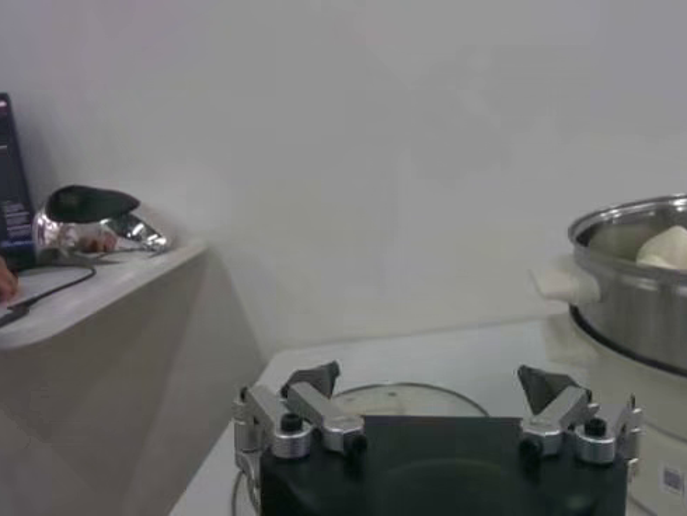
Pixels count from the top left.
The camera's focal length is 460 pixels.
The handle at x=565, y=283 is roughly 3.9 cm across.
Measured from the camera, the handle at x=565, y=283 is 36.2 cm away.
